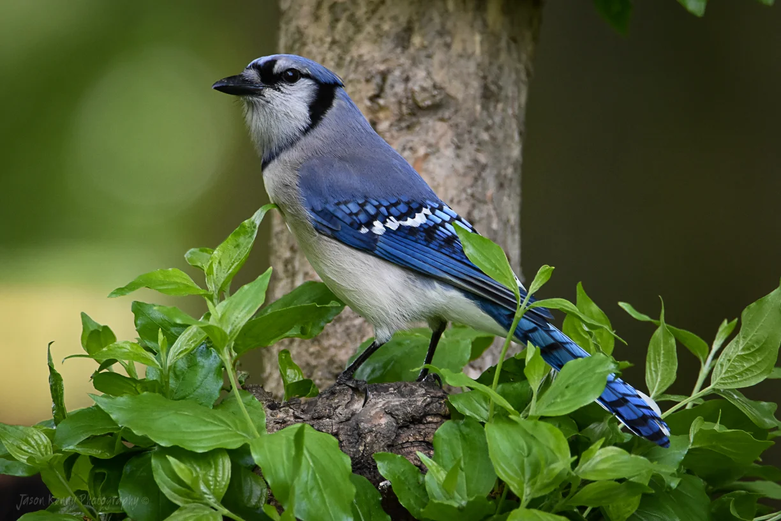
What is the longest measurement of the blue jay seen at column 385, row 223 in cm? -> around 28.6 cm
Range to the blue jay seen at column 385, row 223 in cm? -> I'd say 52.9 cm.
